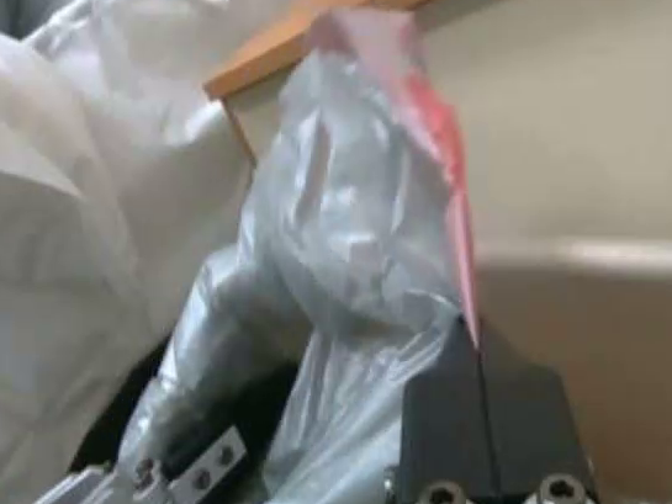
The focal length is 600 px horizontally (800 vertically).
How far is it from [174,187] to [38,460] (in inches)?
7.92

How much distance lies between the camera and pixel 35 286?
16.45 inches

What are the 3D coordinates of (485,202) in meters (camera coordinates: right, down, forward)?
(0.102, -0.025, 0.400)

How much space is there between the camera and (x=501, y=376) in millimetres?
122

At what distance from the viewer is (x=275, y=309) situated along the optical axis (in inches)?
7.60

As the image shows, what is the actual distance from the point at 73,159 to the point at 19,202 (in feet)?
0.16

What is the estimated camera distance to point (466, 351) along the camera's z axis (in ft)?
0.43

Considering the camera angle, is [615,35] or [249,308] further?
[615,35]

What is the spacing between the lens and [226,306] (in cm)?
20.4

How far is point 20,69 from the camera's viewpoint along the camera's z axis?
1.430 ft

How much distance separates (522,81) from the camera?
0.34 meters

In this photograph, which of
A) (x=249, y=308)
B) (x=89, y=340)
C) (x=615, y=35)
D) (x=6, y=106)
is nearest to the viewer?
(x=249, y=308)

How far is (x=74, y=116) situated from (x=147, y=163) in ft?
0.35

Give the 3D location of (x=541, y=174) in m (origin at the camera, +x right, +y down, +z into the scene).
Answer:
(0.128, -0.037, 0.361)

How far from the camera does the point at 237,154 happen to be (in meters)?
0.60

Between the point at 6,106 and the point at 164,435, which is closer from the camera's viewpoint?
the point at 164,435

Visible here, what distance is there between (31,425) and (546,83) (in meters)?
0.38

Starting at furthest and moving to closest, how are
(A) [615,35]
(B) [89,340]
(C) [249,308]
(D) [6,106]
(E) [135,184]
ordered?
1. (E) [135,184]
2. (B) [89,340]
3. (D) [6,106]
4. (A) [615,35]
5. (C) [249,308]

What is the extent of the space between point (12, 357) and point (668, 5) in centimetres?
42.5

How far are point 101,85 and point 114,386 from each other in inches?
7.59

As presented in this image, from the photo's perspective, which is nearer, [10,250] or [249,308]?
[249,308]

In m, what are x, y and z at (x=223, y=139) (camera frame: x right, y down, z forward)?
(-0.103, -0.079, 0.596)

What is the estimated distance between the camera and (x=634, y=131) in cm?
30.9
